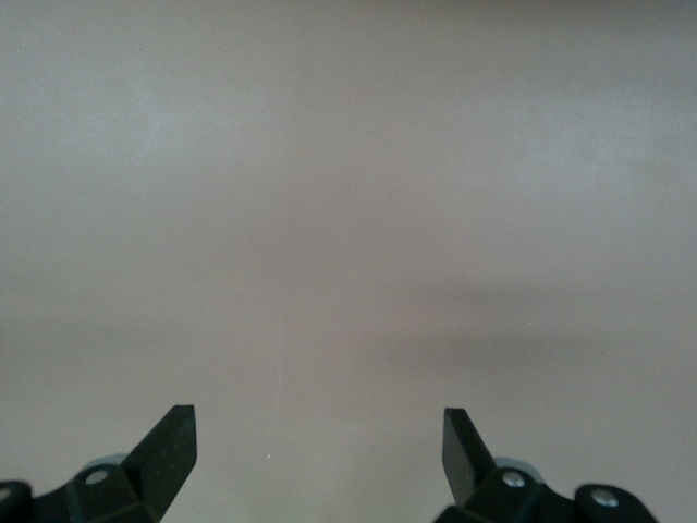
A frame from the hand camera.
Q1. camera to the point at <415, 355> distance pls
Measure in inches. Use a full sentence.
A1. The point at <415, 355> appears at a camera distance of 23.8 inches.

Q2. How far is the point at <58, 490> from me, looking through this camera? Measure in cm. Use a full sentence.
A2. From the lens, the point at <58, 490> is about 10.6 centimeters away.

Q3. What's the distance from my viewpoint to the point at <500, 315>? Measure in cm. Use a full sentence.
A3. From the lens, the point at <500, 315> is about 60.2 centimeters away.

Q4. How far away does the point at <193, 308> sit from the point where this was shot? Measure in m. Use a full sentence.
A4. The point at <193, 308> lies at roughly 0.575 meters from the camera.

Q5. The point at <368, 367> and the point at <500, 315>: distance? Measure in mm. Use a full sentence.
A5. In the real scene, the point at <368, 367> and the point at <500, 315> are separated by 203 millimeters, point to point.

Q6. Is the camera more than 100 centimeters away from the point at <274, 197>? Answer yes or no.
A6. No

